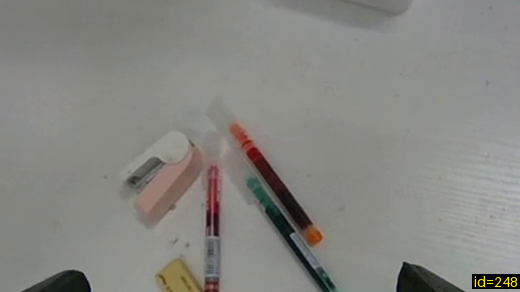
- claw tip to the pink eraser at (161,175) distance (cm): 26.5
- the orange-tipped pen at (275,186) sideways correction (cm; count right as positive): 1.6
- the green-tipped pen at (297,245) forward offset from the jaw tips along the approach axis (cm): 14.0
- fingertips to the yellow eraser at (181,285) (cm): 24.6
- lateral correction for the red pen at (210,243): left
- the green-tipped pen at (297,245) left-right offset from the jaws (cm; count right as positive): 3.1
